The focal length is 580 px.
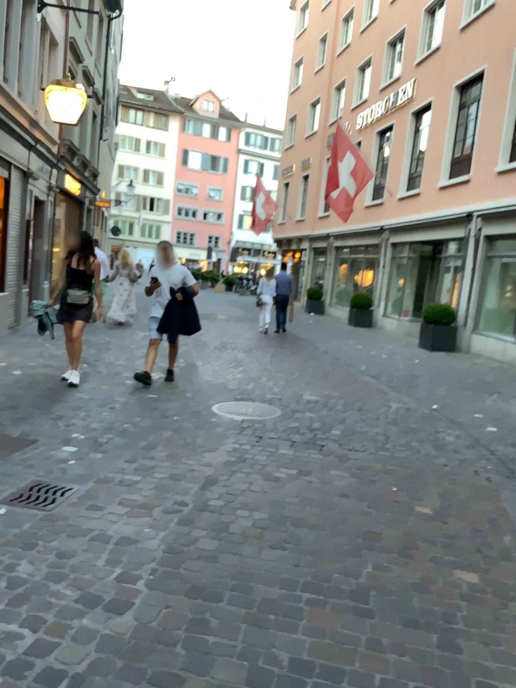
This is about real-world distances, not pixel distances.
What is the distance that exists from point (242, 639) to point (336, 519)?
127 cm

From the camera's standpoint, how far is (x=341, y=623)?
2.28m

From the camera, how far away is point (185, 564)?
2609 millimetres

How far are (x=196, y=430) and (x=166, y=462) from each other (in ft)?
2.99

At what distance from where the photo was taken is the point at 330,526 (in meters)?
3.17

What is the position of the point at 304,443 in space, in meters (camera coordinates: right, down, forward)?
(0.39, 0.90, 4.86)

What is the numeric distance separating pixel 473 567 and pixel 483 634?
59 centimetres

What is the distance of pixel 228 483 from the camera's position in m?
3.69

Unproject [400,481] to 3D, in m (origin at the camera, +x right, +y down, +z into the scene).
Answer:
(1.01, 1.02, 4.05)

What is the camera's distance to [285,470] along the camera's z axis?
407 centimetres

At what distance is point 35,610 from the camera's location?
2.17 m

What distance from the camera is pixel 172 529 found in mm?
2945

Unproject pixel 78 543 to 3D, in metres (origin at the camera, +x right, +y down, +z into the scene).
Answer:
(-0.84, 0.97, 2.72)

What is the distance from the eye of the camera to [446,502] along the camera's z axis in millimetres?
3732

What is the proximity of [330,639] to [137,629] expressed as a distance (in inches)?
28.5

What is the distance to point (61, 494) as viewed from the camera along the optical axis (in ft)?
10.8
